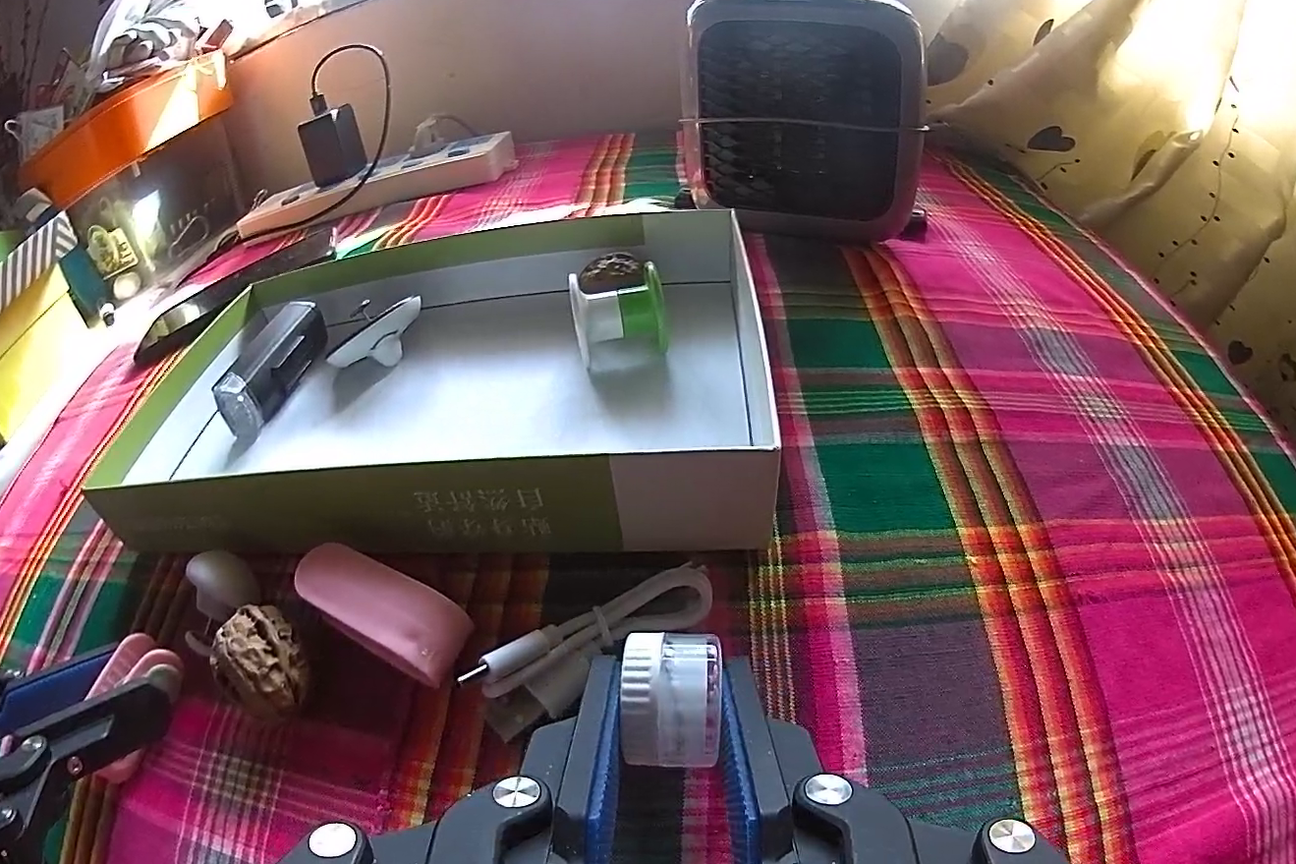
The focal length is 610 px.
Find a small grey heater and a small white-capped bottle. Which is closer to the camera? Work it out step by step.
Small grey heater: pixel (805, 130), depth ≈ 23.0 cm
Small white-capped bottle: pixel (672, 700), depth ≈ 10.7 cm
Compare the depths: 10.7 < 23.0
Answer: small white-capped bottle
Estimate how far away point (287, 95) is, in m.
0.438
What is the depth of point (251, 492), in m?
0.140
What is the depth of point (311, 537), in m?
0.155
